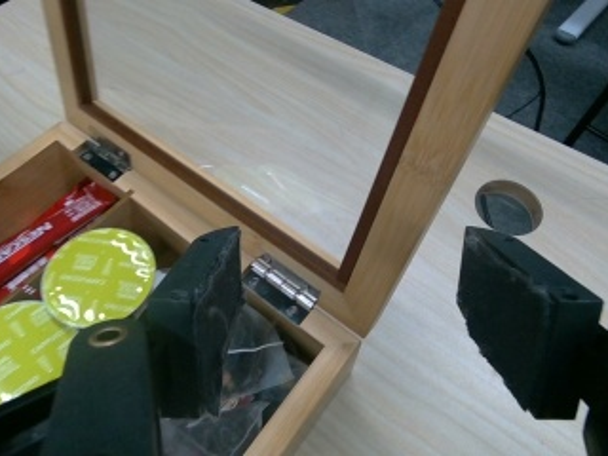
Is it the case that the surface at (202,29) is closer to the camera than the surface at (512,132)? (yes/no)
Yes
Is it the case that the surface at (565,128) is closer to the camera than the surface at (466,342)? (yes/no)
No
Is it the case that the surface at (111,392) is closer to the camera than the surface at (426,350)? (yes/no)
Yes
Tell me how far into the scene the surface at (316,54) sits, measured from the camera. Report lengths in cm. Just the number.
15.1
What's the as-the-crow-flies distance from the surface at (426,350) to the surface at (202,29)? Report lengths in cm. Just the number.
21.7
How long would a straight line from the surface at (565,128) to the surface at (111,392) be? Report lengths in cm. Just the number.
139.7
